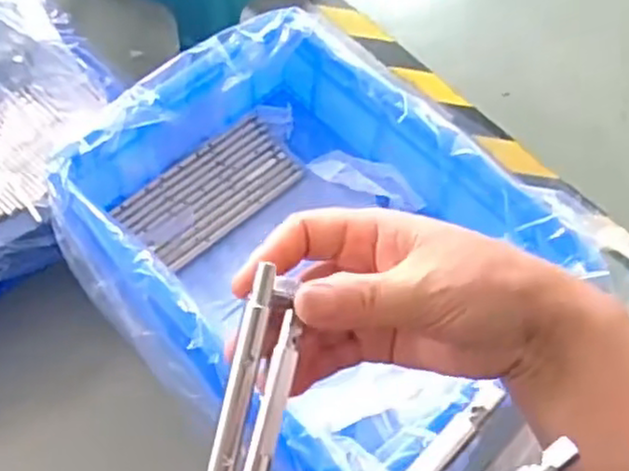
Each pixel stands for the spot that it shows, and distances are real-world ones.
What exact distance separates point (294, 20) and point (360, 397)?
38.4 centimetres

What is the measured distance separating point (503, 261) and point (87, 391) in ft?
2.075

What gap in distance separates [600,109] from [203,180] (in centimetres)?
60.3

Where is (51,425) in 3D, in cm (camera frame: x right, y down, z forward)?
(-28.9, 20.9, 76.7)

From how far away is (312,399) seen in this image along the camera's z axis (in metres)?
0.612

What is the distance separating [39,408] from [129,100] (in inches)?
14.44

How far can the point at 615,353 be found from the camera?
0.273 m

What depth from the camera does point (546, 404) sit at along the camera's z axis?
283 mm

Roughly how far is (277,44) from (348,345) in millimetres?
477

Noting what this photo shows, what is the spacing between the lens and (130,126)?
25.43 inches

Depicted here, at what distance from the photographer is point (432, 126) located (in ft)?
2.181

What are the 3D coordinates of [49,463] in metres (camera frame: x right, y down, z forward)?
(-0.285, 0.245, 0.751)

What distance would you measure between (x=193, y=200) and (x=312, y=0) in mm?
456

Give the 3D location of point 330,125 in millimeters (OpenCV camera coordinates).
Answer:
(17, -121, 773)

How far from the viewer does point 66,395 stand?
78.4 centimetres

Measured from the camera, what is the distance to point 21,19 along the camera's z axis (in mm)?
681

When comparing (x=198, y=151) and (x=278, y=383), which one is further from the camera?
(x=198, y=151)

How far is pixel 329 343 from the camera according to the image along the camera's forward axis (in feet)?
1.009

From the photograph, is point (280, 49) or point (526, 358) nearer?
point (526, 358)

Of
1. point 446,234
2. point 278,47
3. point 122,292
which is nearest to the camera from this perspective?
point 446,234

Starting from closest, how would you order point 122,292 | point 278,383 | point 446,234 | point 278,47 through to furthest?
point 278,383
point 446,234
point 122,292
point 278,47

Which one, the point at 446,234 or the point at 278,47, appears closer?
the point at 446,234

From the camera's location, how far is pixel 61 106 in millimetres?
769
